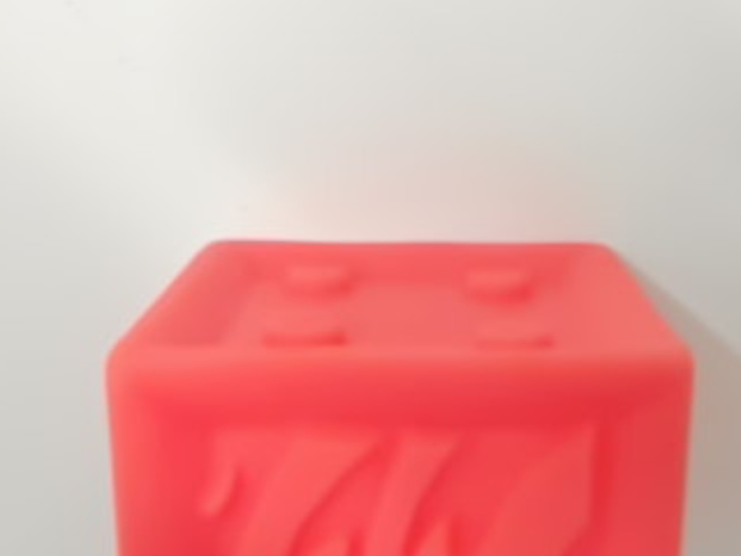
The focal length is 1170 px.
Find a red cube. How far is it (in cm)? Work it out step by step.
Position in the image: (401, 459)
Endpoints: (119, 545), (679, 545)
Apparent size = 679 − 119 = 560 px
True size ≈ 5.3 cm
Distance = focal length × true size ÷ apparent size = 1170 × 5.3 ÷ 560 = 11.1 cm
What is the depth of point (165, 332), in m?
0.11
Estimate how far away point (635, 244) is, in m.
0.16
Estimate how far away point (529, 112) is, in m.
0.15
